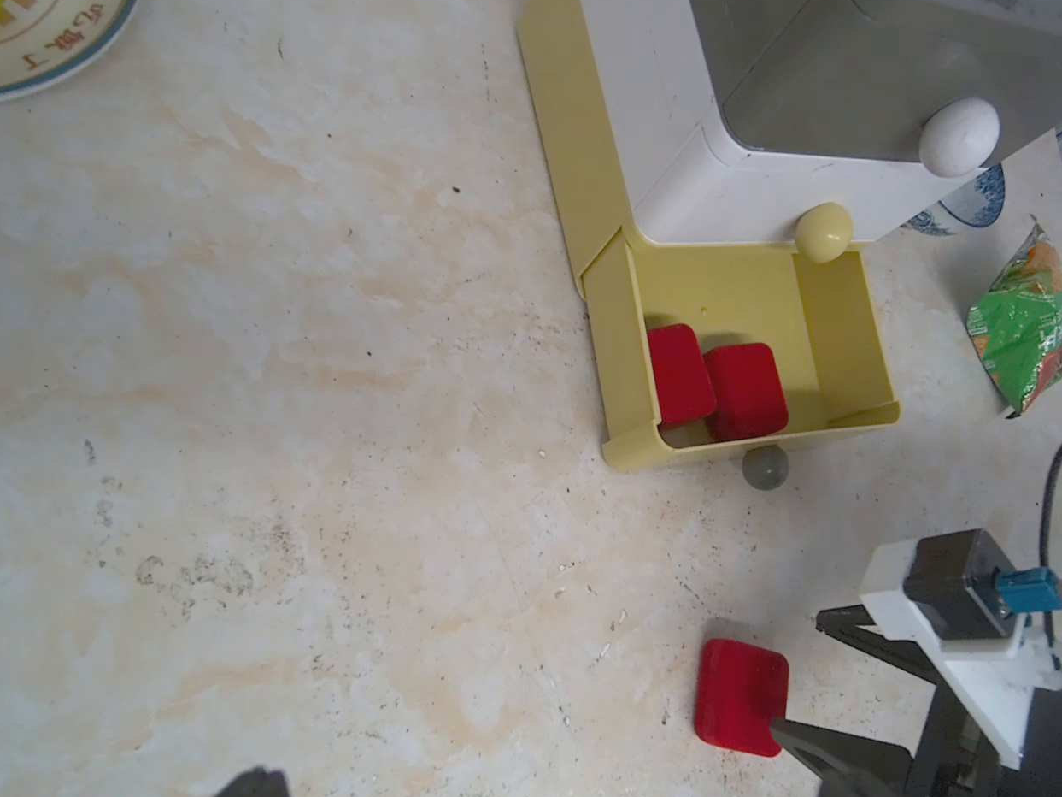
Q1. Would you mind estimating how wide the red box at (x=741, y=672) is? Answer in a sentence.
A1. To grasp the red box at (x=741, y=672), the gripper must open about 5.4 centimetres.

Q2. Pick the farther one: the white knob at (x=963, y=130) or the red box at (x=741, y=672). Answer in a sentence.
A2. In terms of distance to the camera, between the white knob at (x=963, y=130) and the red box at (x=741, y=672) the larger belongs to the red box.

